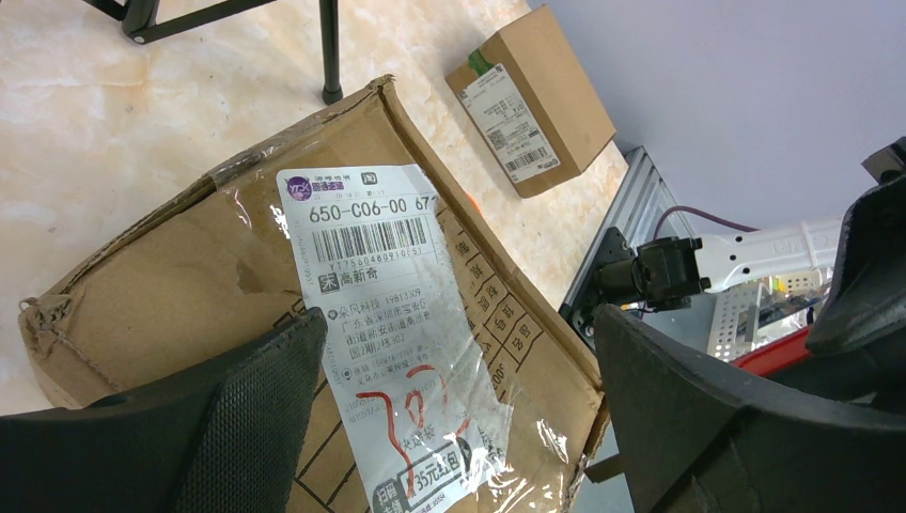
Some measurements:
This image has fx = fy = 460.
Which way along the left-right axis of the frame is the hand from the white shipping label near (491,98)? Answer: Left.
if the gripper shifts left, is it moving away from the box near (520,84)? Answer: Yes.
